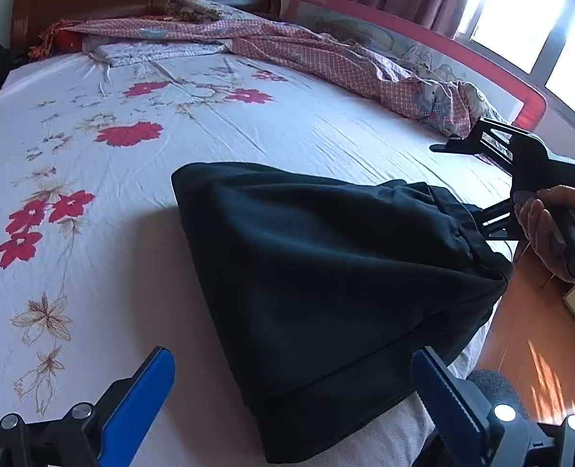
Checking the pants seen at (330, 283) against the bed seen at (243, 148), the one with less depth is the pants.
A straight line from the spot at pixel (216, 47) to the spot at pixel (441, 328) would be 1149mm long.
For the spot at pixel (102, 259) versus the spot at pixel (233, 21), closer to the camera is the spot at pixel (102, 259).
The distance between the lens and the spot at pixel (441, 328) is 224mm.
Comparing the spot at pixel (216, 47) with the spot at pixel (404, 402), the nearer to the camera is the spot at pixel (404, 402).
